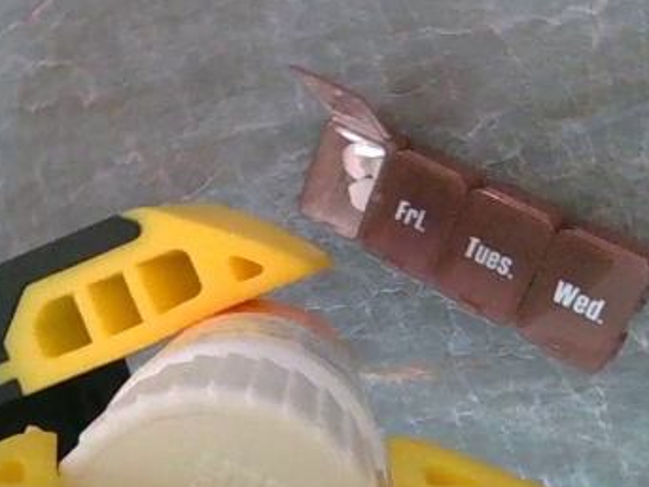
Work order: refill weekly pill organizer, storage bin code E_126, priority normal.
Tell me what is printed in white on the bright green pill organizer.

The organizer is brown, not green; it shows day abbreviations.

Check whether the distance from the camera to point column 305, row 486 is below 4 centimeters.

nope

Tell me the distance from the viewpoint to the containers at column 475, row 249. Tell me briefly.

From the viewpoint of this photo, the containers at column 475, row 249 is 24.1 centimeters away.

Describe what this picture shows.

A yellow and black gripper is around a bottle with a ridged white cap, near a brown weekly pill organizer with one open compartment on a grey-green marbled surface.

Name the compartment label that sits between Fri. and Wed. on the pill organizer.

Tues.

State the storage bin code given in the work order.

The storage bin code is E_126.

